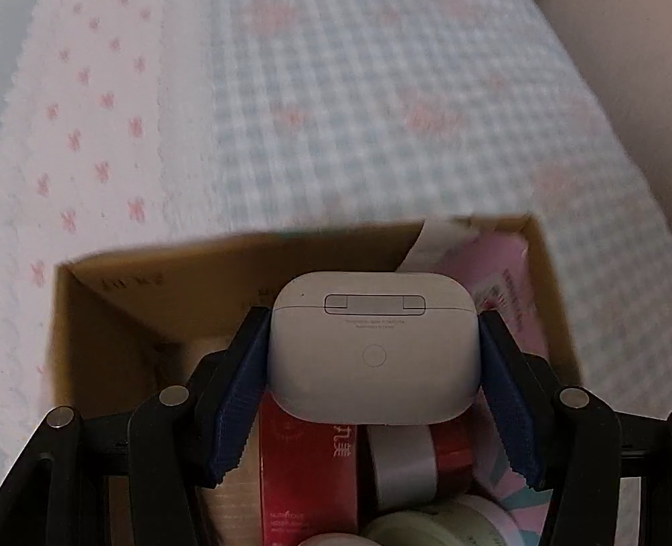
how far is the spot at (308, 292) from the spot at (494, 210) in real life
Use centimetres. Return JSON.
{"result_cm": 19.6}

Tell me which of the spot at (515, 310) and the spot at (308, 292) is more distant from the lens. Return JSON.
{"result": "spot at (515, 310)"}

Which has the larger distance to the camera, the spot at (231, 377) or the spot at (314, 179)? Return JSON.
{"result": "spot at (314, 179)"}

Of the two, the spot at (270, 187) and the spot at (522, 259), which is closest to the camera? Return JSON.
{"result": "spot at (522, 259)"}

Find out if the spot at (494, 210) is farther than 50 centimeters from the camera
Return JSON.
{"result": false}

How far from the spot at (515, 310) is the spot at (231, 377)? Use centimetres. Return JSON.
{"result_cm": 11.0}

